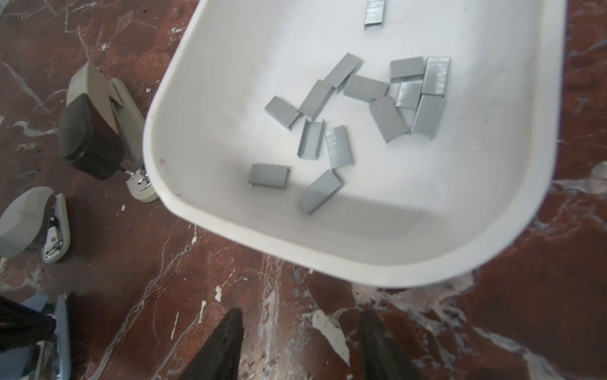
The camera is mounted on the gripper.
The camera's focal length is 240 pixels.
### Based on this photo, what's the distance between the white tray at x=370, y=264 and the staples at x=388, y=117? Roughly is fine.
Around 10cm.

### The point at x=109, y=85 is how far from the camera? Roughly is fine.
Around 23cm.

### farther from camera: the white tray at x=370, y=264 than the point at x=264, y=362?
No.

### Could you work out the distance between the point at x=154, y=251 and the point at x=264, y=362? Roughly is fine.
Around 11cm.

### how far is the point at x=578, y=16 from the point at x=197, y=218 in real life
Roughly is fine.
Around 23cm.

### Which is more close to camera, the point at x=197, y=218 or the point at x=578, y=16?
The point at x=197, y=218.

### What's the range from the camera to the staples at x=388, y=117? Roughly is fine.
Around 15cm.

